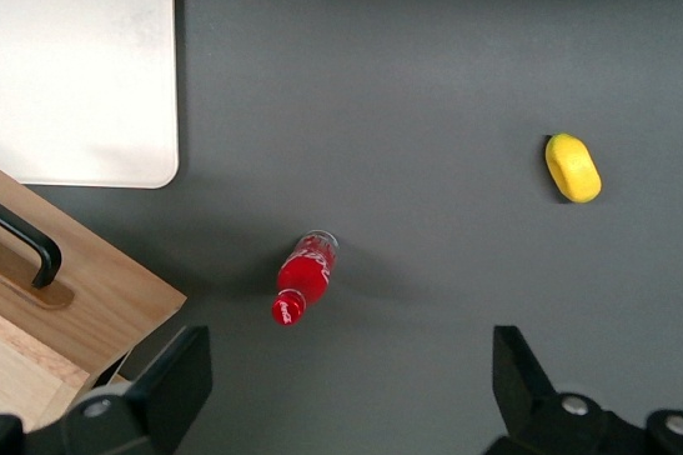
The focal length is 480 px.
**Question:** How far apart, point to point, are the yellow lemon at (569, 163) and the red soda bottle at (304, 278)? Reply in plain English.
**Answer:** About 31.9 cm apart.

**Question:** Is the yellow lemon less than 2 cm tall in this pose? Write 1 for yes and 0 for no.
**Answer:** 0

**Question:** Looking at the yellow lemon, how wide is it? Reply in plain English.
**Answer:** That'd be about 4.6 cm.

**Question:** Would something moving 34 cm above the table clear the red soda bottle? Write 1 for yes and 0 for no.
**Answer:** 1

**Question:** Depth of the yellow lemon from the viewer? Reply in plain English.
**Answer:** 54.3 cm or so.

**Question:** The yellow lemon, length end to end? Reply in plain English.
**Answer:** That's around 8.4 cm.

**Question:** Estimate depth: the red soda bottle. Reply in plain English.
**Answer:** 48.1 cm.

